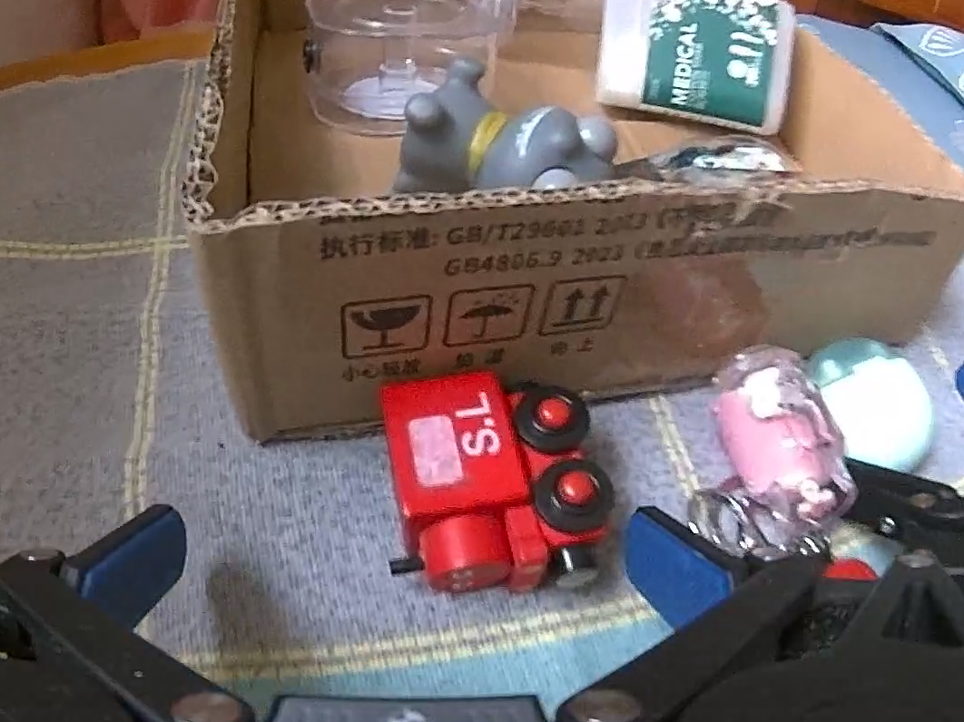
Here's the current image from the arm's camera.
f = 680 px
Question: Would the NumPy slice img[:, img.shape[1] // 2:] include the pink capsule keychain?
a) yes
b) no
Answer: a)

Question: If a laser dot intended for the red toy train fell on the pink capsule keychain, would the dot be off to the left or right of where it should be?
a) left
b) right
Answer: b)

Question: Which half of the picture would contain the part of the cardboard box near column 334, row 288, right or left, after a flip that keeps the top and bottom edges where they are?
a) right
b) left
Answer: a)

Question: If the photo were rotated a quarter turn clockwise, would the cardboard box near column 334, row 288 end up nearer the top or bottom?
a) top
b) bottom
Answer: a)

